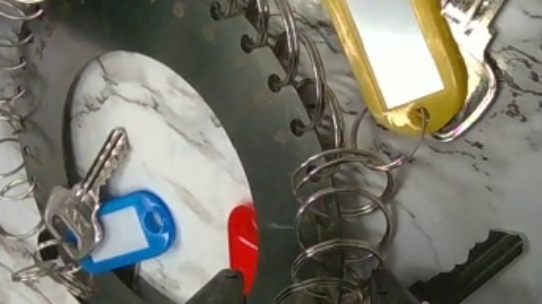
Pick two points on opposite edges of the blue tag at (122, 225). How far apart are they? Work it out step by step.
Actual size ≈ 2.2 cm
Opposite edges: (113, 198), (134, 261)
Apparent size = √((134 − 113)² + (261 − 198)²) = 66 px
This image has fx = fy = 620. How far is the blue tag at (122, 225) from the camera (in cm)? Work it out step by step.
Distance = focal length × actual size / apparent size = 620 × 2.2 / 66 = 20.7 cm
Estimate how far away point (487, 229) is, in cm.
13.3
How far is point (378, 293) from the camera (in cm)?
12.5
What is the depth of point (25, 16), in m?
0.193
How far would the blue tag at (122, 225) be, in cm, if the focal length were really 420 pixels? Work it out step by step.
Distance = focal length × actual size / apparent size = 420 × 2.2 / 66 = 14.0 cm
